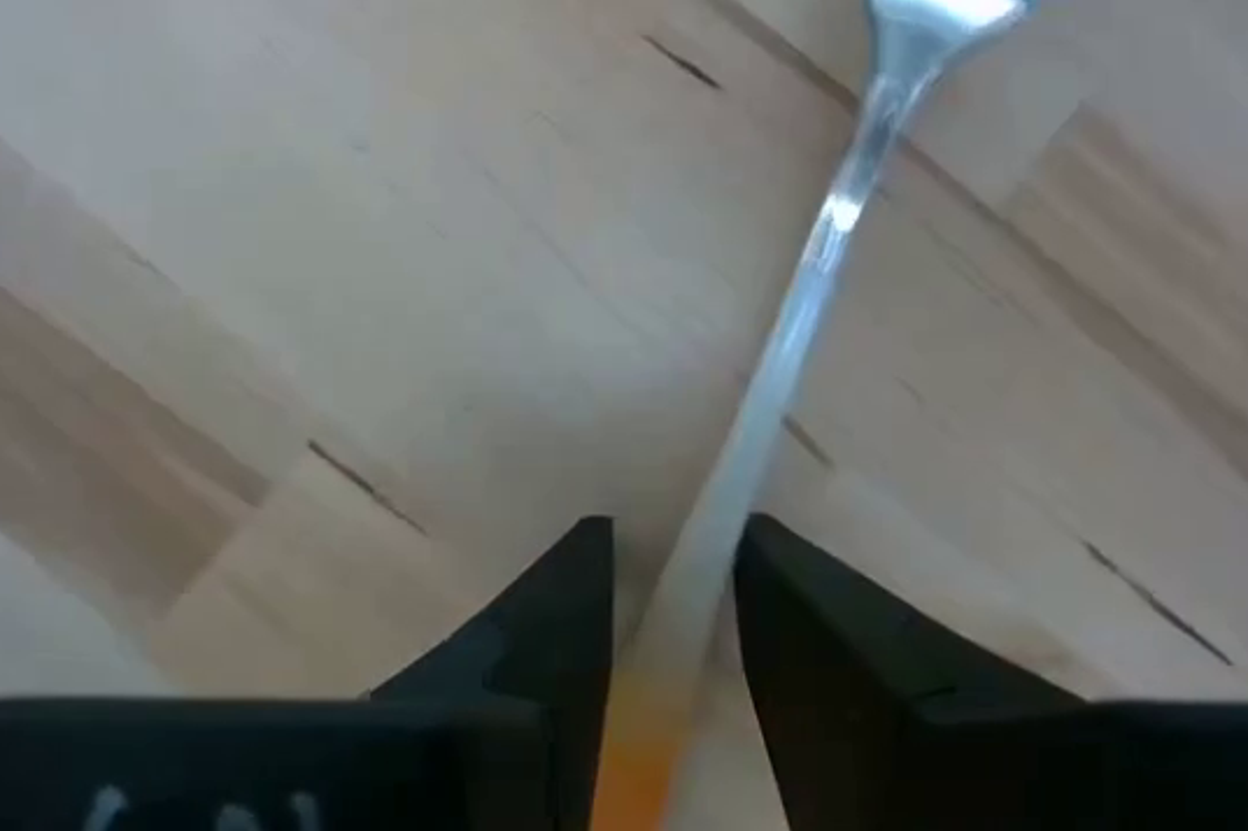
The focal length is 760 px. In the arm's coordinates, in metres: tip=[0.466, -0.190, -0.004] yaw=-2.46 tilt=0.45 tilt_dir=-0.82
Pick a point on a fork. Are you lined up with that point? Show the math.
Fork: pixel (781, 406)
Where the gripper would land: (674, 548)
Error right in the picture ≈ 0.015 m
Error up in the picture ≈ 0.020 m
Picture right, in the arm's axes = (cos(yaw), sin(yaw)) = (cos(-2.46), sin(-2.46)) = (-0.777, -0.630)
Picture up, in the arm's axes = (-sin(yaw), cos(yaw)) = (0.630, -0.777)
Move = error right * picture right + error up * picture up = 0.015 * (-0.777, -0.630) + 0.020 * (0.630, -0.777) = (0.001, -0.025) m
Target = tip + move = (0.466, -0.190) + (0.001, -0.025) = (0.467, -0.215) m
Length of the move = sqrt(0.001^2 + (-0.025)^2) = 0.025 m
Lined up (within 0.02 m)? 0.025 >= 0.02, so no
